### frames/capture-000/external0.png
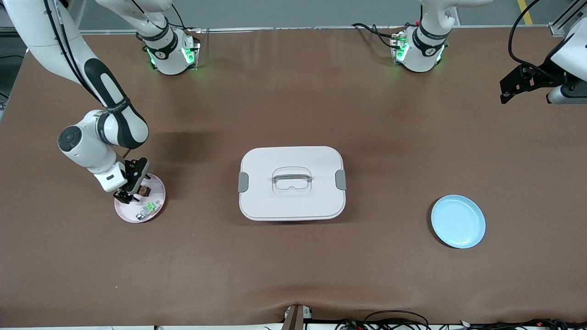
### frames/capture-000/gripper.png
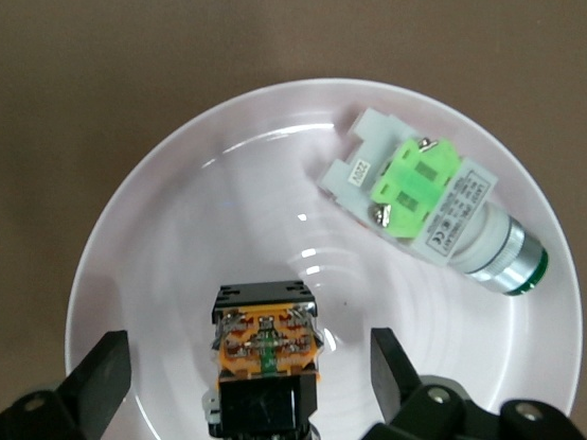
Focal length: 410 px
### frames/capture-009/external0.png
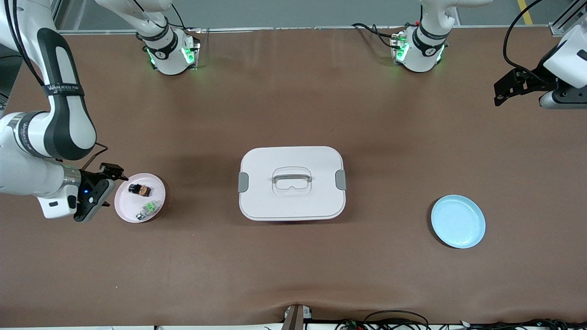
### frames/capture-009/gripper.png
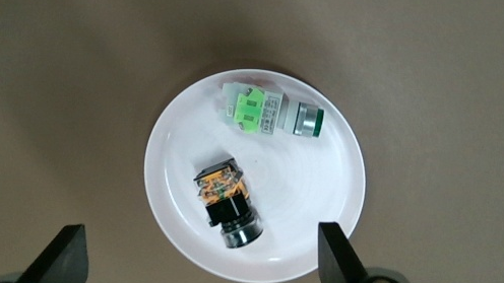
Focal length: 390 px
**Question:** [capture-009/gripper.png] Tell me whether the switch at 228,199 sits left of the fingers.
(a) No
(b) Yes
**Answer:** a

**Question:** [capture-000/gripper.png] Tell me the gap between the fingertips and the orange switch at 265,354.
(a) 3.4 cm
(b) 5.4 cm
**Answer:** a

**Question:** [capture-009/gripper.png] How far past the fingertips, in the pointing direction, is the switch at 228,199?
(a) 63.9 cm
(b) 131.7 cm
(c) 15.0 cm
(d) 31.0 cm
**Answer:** c

